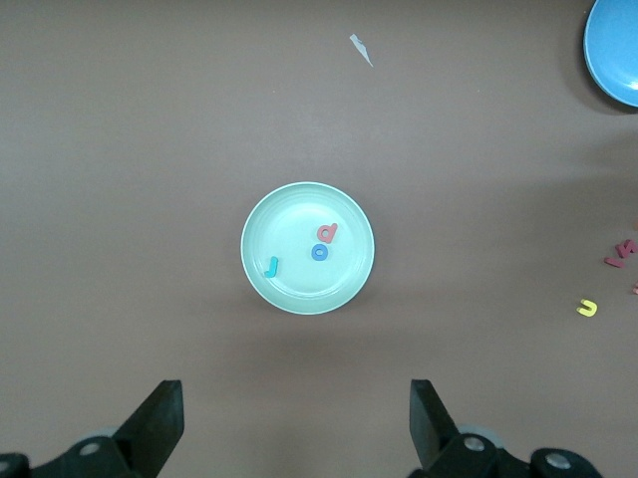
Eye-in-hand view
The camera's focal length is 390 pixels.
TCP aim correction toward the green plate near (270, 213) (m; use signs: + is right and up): -0.07, 0.07
